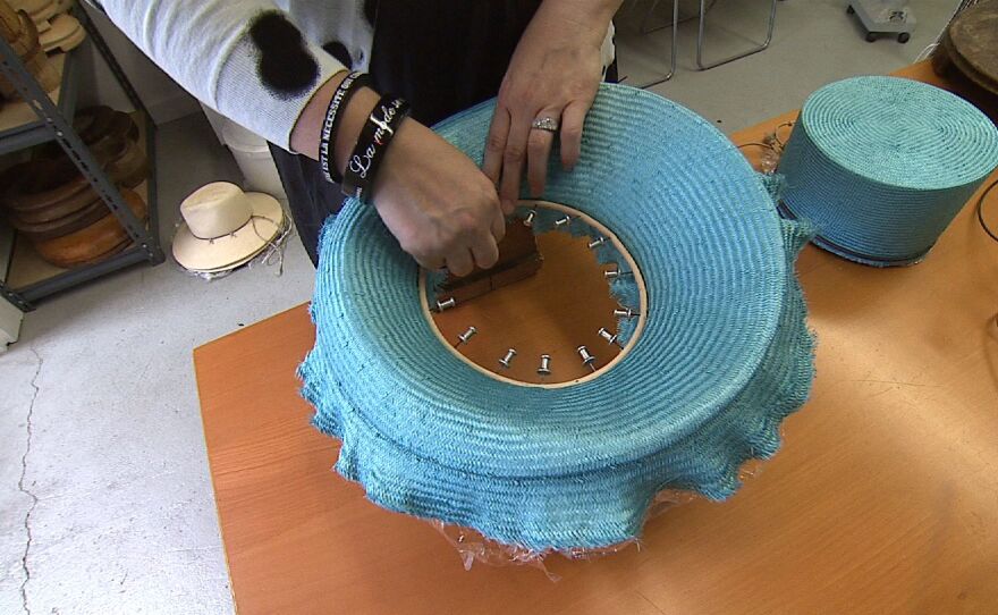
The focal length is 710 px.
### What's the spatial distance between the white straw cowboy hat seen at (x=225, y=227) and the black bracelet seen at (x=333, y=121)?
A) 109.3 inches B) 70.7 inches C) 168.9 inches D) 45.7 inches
D

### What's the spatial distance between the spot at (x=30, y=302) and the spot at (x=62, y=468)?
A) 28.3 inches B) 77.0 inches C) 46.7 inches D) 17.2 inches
D

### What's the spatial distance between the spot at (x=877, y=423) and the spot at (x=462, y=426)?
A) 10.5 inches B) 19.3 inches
B

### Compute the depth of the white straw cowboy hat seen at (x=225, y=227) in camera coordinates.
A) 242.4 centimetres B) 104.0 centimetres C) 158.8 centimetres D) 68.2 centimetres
C

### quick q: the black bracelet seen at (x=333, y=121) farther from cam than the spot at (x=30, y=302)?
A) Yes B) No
B

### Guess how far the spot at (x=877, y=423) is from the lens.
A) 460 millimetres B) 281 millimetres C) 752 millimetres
C

